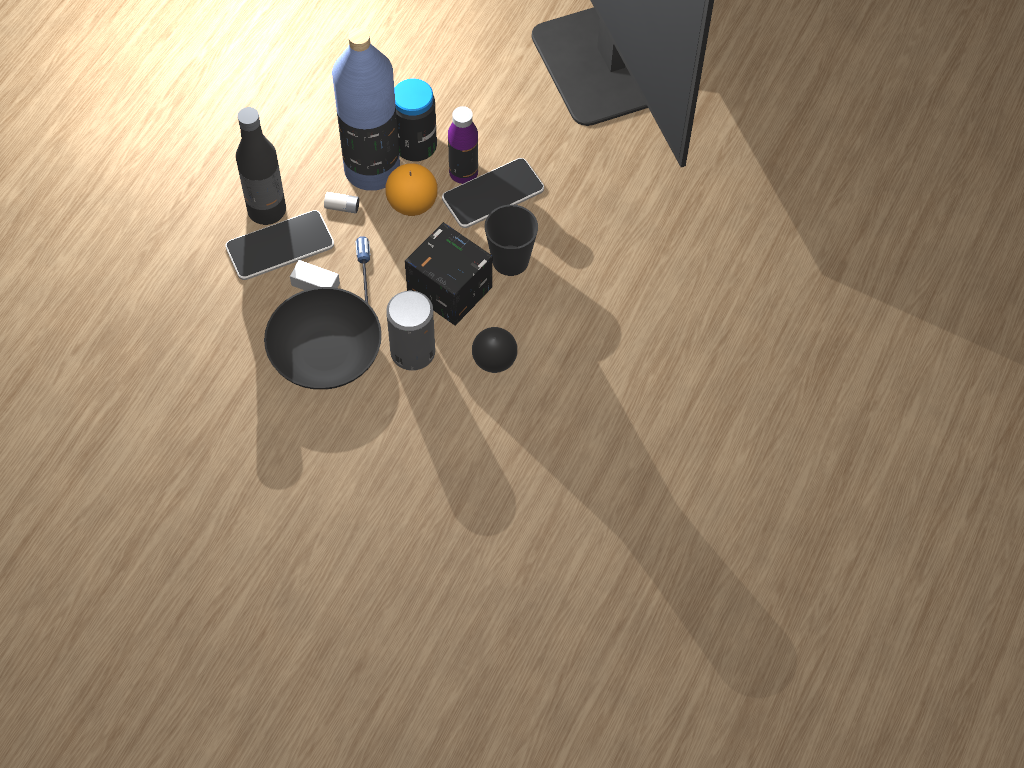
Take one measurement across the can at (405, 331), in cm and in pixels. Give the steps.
Physical size: about 6.4 cm
Opposite edges: (388, 333), (433, 328)
Size in pixels = sqrt((433 - 388)^2 + (333 - 328)^2) = 45 px
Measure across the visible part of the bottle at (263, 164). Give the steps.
Physical size: about 5.8 cm
Opposite edges: (238, 169), (277, 162)
Size in pixels = sqrt((277 - 238)^2 + (169 - 162)^2) = 40 px
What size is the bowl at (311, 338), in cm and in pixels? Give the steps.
Physical size: about 16.8 cm
Opposite edges: (264, 338), (380, 338)
Size in pixels = 380 - 264 = 116 px
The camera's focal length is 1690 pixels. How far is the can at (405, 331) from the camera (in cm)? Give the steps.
Depth = focal length * physical size / size in pixels = 1690 * 6.4 / 45 = 240.4 cm
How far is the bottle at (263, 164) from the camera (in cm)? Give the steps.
Depth = focal length * physical size / size in pixels = 1690 * 5.8 / 40 = 245.1 cm
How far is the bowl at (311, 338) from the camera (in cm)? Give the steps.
Depth = focal length * physical size / size in pixels = 1690 * 16.8 / 116 = 244.8 cm
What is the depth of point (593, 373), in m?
2.472
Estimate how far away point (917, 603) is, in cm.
230.4
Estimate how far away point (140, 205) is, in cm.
260.5
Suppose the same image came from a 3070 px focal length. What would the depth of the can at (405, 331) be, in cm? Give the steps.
Depth = focal length * physical size / size in pixels = 3070 * 6.4 / 45 = 436.6 cm
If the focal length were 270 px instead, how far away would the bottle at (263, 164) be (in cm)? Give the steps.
Depth = focal length * physical size / size in pixels = 270 * 5.8 / 40 = 39.1 cm
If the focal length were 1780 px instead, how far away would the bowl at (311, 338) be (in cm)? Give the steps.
Depth = focal length * physical size / size in pixels = 1780 * 16.8 / 116 = 257.8 cm
